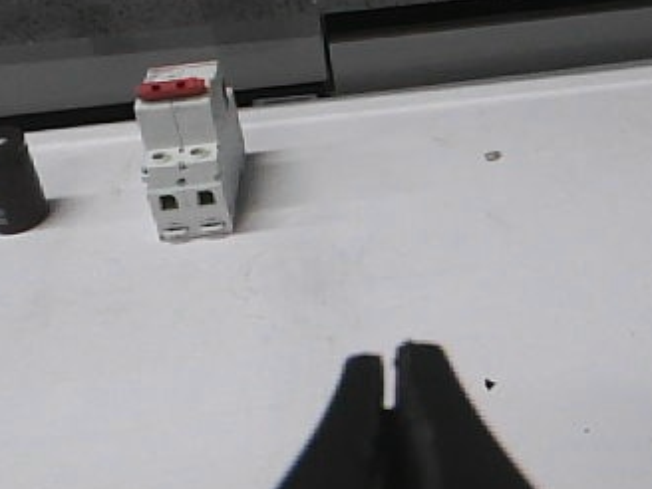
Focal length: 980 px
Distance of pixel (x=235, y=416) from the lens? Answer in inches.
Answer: roughly 15 inches
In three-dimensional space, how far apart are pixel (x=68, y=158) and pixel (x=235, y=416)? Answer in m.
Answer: roughly 0.24 metres
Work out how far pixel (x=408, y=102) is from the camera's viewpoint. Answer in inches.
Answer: roughly 22 inches
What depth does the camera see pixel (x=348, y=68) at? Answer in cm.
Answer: roughly 57 centimetres
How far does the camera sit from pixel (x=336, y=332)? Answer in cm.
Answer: roughly 40 centimetres
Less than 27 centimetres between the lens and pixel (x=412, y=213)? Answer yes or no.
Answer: no
